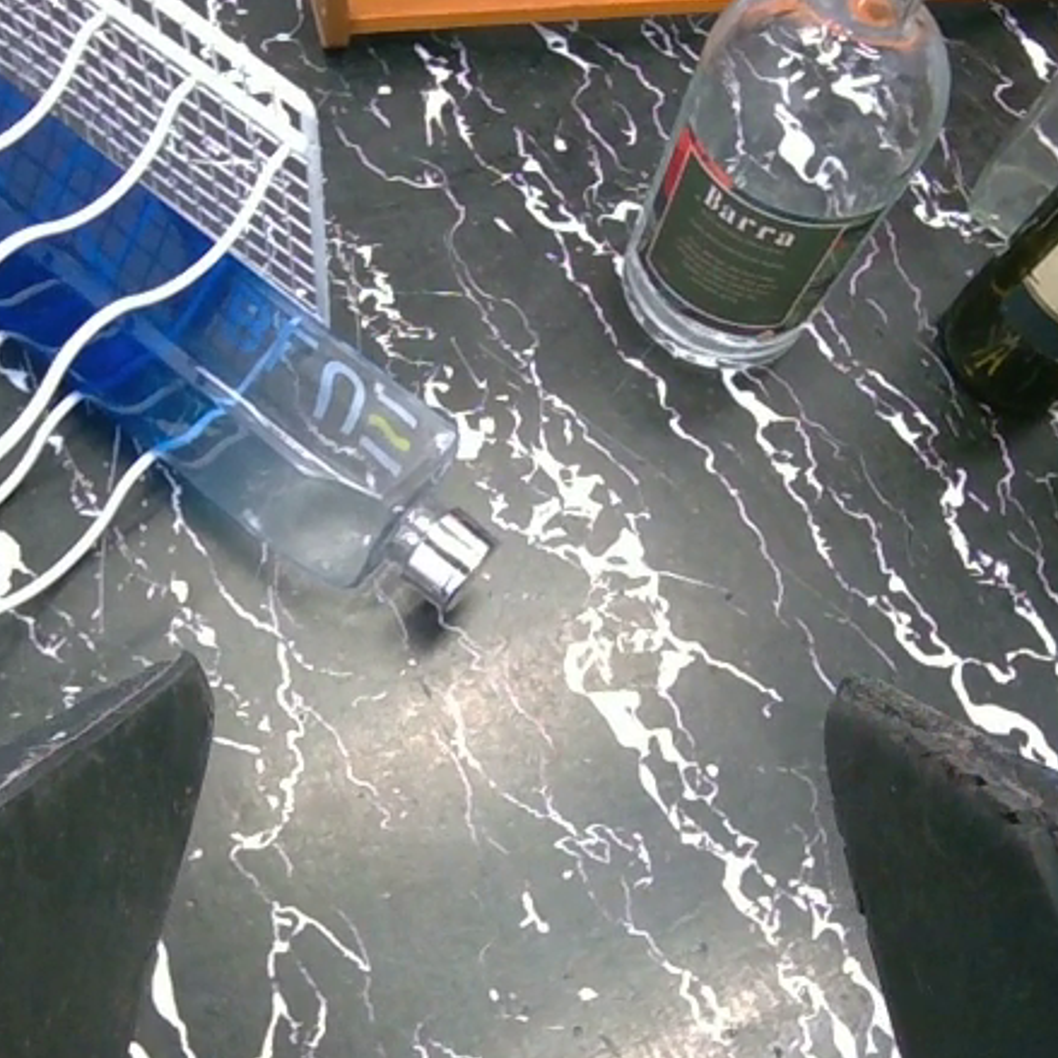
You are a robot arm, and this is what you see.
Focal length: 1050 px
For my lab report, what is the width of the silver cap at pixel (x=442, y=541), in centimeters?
approx. 3.2 centimeters
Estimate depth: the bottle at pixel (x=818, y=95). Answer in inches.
approx. 13.9 inches
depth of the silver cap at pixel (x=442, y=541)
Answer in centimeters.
approx. 37.7 centimeters
